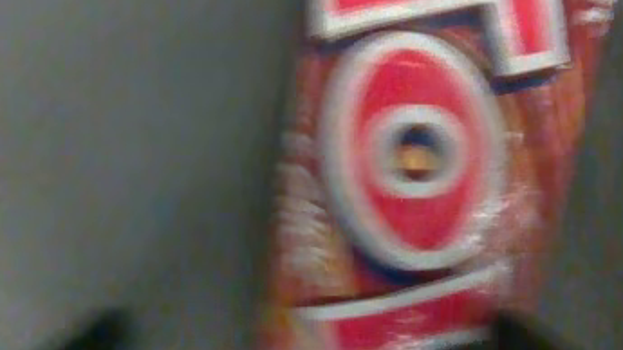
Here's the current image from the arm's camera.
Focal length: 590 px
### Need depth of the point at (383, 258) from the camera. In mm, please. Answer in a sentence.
It's 90 millimeters away.

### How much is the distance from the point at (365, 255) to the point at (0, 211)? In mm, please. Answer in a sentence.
That's roughly 59 millimeters.

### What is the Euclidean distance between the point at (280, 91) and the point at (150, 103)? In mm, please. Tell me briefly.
Close to 21 millimeters.

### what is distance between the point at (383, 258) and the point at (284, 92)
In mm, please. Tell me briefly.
Around 31 millimeters.

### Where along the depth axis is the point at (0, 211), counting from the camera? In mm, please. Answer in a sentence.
The camera is 95 millimeters from the point at (0, 211).

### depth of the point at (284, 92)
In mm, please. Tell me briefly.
Looks like 97 millimeters.

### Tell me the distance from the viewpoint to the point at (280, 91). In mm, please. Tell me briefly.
96 millimeters.

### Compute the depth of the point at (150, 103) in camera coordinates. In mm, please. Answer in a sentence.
The depth is 94 millimeters.

